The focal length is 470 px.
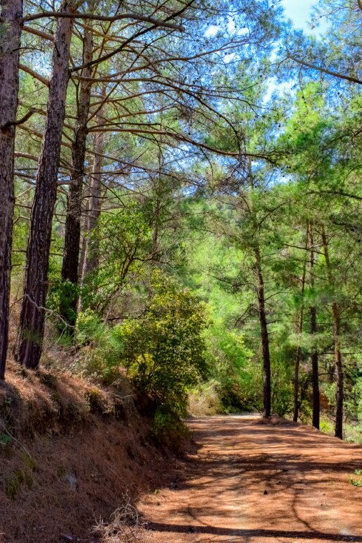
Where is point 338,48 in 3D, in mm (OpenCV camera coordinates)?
(2879, -4072, 8666)

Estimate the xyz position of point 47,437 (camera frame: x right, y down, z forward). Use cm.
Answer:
(-159, 197, 560)

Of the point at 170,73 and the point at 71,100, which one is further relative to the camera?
the point at 71,100

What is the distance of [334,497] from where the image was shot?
6404 millimetres

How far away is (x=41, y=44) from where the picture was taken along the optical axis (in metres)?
8.83

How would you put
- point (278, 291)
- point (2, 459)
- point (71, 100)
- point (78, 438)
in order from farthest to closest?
1. point (278, 291)
2. point (71, 100)
3. point (78, 438)
4. point (2, 459)

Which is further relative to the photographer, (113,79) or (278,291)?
(278,291)

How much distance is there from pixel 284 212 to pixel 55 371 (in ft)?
21.3

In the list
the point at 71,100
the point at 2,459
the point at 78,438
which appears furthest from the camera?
the point at 71,100

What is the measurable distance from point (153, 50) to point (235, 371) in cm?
2120

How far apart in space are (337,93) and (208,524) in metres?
7.68

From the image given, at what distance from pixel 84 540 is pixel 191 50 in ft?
25.4

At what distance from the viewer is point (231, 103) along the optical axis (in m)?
8.69

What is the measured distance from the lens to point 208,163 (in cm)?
1015

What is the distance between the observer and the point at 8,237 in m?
5.74

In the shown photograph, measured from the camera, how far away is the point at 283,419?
17.7m

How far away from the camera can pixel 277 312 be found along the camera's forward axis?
21.6 m

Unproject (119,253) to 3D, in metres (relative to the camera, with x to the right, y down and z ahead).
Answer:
(-1.31, -0.37, 10.07)

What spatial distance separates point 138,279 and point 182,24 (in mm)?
5152

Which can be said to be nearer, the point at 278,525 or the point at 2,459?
the point at 2,459

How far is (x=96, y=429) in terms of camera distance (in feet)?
22.7

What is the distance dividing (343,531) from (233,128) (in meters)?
6.38

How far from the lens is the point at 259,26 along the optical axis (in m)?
7.78
